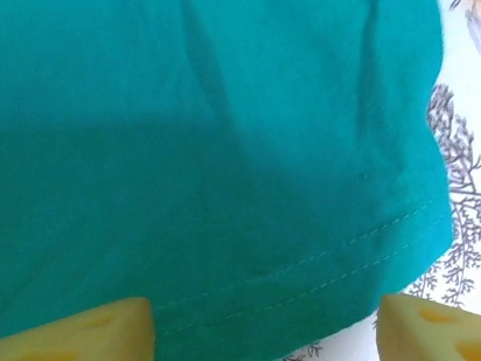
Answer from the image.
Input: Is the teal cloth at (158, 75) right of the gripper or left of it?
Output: Going by the photo, left.
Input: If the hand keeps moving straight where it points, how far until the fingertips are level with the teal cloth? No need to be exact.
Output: Around 34 millimetres forward.
